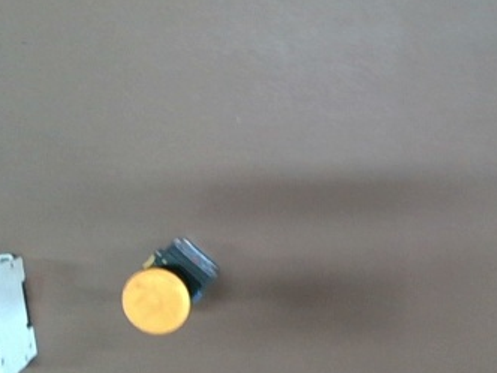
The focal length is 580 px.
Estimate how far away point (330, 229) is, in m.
0.41
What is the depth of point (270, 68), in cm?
39.0
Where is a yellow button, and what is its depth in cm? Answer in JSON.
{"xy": [154, 292], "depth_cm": 33.3}
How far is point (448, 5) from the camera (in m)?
0.38
